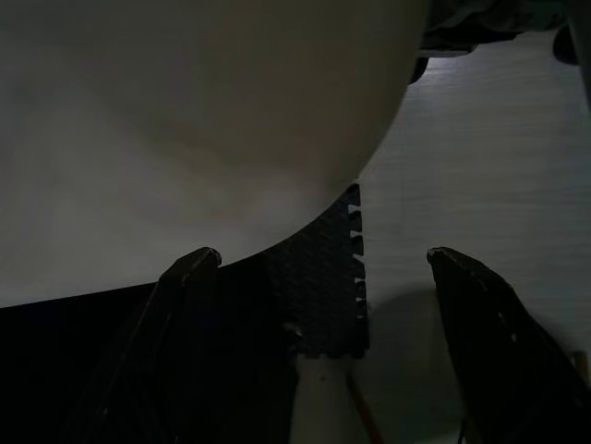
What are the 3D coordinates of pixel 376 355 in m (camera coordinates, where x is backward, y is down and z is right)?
(-0.850, 0.305, 0.175)

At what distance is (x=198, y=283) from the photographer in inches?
3.58

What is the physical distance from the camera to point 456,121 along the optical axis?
0.563 m

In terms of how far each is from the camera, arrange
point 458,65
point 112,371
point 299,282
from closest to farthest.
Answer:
point 112,371 → point 458,65 → point 299,282

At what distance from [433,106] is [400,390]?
657 mm

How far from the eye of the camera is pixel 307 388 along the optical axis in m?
0.821

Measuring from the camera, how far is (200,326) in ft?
0.300

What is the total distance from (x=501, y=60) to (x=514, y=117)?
0.087 m

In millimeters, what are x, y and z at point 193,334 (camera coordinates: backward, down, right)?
(-85, 26, -24)

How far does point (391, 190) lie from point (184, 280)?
593 mm

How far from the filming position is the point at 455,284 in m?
0.094

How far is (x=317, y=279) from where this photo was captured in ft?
2.508

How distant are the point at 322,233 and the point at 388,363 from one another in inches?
14.80

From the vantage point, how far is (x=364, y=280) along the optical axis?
0.761m

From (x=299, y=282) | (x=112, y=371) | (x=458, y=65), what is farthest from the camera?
(x=299, y=282)

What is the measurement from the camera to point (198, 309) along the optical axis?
3.52 inches

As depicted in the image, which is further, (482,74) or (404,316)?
(404,316)

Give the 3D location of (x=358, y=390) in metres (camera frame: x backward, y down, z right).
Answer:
(-0.894, 0.405, 0.143)

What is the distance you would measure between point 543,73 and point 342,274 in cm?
46.4

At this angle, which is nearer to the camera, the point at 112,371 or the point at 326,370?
the point at 112,371

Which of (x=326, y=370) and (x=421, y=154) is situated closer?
(x=421, y=154)

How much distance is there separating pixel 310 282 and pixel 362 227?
6.65 inches

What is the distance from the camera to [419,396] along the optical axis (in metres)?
0.882
